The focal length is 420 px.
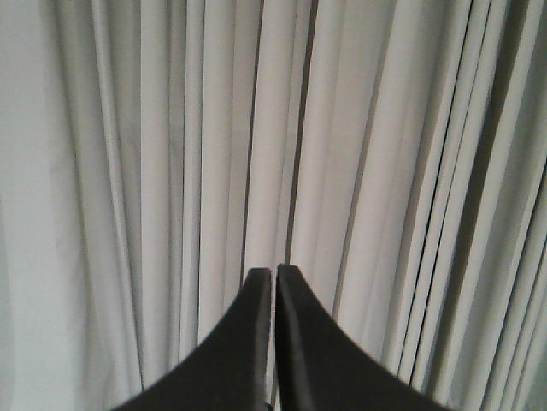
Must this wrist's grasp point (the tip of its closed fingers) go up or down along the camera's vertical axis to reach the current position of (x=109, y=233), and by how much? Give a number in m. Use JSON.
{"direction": "down", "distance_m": 0.063}

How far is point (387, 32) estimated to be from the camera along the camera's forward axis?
853 millimetres

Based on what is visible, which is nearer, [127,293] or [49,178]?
[49,178]

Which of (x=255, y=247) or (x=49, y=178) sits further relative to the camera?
(x=255, y=247)

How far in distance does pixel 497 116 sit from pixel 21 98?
93.8cm

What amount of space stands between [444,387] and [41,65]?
3.775ft

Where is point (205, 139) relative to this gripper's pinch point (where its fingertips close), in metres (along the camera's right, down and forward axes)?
(-0.143, -0.141, 0.771)

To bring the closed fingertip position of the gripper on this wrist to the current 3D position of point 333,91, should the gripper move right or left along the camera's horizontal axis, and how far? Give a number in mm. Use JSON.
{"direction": "right", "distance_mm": 125}

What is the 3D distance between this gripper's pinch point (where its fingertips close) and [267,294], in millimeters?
23

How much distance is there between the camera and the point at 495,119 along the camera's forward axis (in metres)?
0.895

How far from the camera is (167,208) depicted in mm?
973

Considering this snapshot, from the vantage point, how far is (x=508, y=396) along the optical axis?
1.091 meters

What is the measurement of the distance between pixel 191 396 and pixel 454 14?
3.029 feet

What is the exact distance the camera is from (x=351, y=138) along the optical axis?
0.940m

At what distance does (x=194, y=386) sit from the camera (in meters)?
0.064

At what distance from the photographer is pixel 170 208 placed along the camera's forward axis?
987 millimetres

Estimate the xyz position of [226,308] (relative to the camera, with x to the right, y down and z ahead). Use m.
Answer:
(-0.118, 0.289, 1.061)

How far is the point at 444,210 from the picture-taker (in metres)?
0.942

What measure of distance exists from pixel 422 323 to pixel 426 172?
376mm

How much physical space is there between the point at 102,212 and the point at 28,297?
225mm

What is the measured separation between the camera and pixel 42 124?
0.813 m

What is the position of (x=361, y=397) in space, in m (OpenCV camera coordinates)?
(0.013, 0.029, 0.061)

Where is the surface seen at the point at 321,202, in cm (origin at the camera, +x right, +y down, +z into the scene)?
(11.0, 2.3, 96.9)

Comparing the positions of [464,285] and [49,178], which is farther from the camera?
[464,285]

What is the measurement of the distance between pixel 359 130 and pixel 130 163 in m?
0.508
